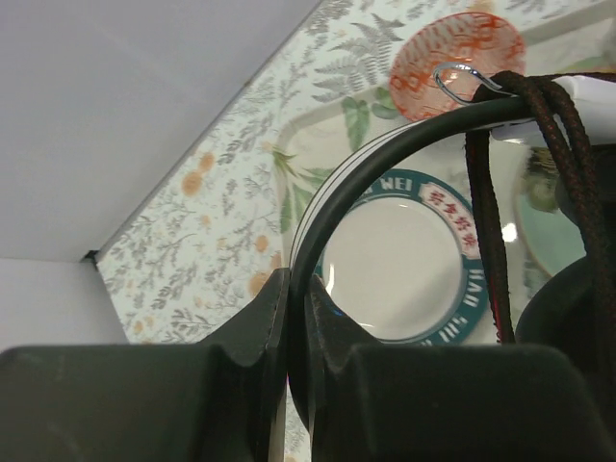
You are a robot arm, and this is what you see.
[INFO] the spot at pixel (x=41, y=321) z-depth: 21 in
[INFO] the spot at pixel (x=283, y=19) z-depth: 21 in
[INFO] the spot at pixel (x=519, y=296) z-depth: 13 in
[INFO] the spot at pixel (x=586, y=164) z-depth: 4 in
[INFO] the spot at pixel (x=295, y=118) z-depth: 19 in
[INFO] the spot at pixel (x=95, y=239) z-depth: 26 in
